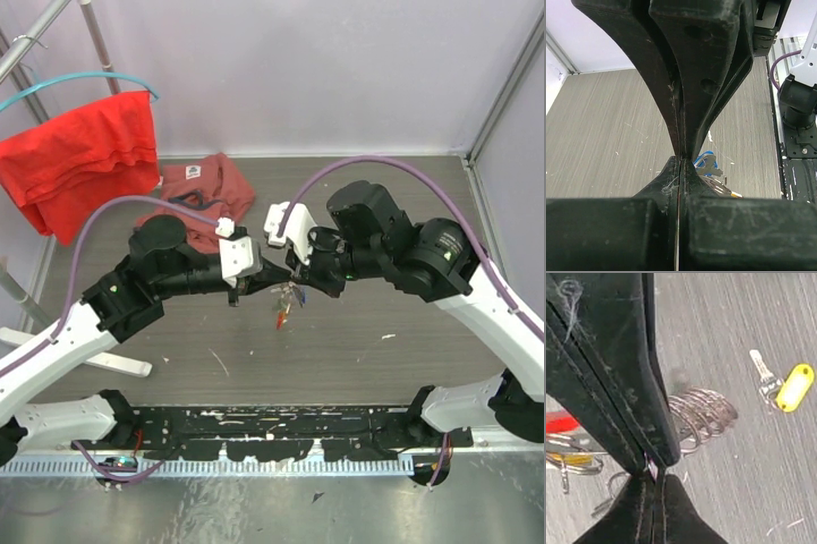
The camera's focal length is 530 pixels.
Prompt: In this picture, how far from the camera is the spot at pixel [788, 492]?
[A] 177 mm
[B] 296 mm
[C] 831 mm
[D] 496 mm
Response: D

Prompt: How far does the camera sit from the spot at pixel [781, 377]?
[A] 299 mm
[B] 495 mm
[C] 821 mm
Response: B

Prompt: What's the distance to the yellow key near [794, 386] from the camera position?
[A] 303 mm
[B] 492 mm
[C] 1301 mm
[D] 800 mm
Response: B

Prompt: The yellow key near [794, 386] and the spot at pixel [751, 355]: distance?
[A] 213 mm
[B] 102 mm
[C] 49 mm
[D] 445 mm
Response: C

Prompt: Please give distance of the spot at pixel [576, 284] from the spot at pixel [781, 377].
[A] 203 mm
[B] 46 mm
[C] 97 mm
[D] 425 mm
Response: D

